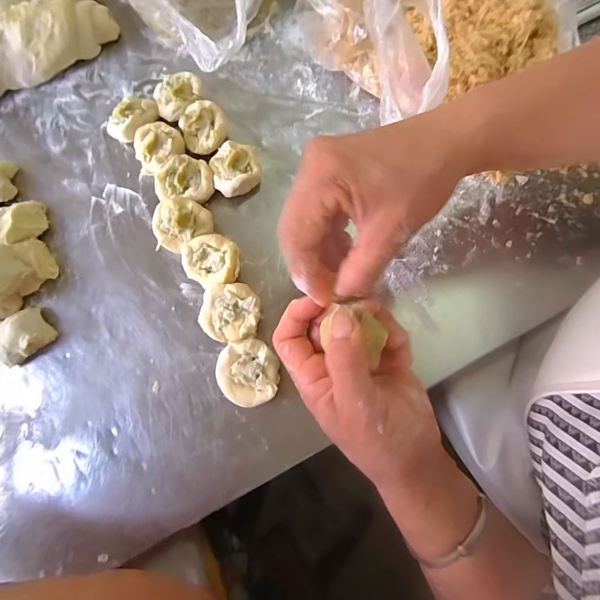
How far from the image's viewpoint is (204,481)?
0.33 meters

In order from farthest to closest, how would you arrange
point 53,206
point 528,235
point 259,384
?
point 53,206 → point 528,235 → point 259,384

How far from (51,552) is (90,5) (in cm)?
53.6

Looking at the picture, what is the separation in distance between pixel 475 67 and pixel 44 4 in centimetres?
44.5

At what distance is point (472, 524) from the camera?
0.25 meters

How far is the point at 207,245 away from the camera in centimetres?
34.2

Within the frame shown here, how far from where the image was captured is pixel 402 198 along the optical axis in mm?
208

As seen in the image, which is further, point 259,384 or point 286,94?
point 286,94

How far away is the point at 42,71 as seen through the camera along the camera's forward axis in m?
0.41

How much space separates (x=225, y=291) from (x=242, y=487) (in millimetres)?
162

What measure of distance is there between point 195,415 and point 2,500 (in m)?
0.17

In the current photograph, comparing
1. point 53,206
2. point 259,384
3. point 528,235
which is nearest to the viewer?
point 259,384

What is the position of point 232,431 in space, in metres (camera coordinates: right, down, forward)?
(-0.058, 0.112, 0.335)

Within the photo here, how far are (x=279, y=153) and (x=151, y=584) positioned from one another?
362 mm

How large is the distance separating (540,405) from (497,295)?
4.75 inches

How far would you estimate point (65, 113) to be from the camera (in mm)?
414

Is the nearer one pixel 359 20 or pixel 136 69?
pixel 359 20

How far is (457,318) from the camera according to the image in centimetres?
33.8

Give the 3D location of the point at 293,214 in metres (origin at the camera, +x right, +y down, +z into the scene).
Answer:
(-0.004, -0.049, 0.218)

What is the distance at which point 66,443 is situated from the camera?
1.127ft

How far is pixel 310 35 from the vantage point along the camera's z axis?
16.30 inches

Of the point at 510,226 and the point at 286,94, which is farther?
the point at 286,94

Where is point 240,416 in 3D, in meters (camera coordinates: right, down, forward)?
(-0.052, 0.100, 0.337)
